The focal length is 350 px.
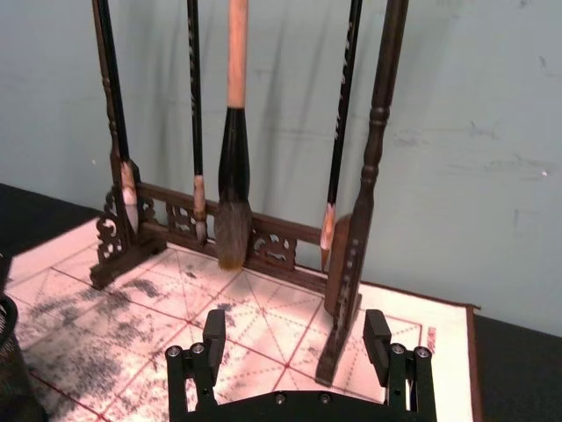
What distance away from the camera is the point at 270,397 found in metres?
0.11

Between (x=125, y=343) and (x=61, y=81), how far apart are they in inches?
15.07

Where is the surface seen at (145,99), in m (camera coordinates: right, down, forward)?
(-0.168, -0.139, 0.431)

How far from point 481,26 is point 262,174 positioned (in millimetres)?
247

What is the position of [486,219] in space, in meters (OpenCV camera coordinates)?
(0.200, 0.008, 0.331)

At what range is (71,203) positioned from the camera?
544 mm

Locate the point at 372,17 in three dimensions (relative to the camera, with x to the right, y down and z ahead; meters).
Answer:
(0.083, -0.172, 0.305)

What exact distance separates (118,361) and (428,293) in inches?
12.29

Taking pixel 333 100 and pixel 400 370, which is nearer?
pixel 400 370

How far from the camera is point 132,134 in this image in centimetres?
45.9

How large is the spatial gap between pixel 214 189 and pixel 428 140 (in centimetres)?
25.4

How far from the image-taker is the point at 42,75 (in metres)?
0.48

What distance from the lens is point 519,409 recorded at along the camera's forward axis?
251mm

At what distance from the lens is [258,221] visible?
29.7cm

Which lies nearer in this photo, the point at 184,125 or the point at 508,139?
the point at 508,139

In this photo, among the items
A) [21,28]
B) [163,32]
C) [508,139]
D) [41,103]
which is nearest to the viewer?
[508,139]

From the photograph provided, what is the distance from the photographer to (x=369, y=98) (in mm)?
332

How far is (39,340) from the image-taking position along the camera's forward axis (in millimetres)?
294

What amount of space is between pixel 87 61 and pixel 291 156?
0.986 feet

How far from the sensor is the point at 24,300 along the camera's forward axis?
1.111ft

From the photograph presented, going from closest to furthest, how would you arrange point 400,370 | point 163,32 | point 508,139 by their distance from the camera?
point 400,370 → point 508,139 → point 163,32

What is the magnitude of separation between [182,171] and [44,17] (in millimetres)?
266

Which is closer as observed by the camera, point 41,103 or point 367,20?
point 367,20
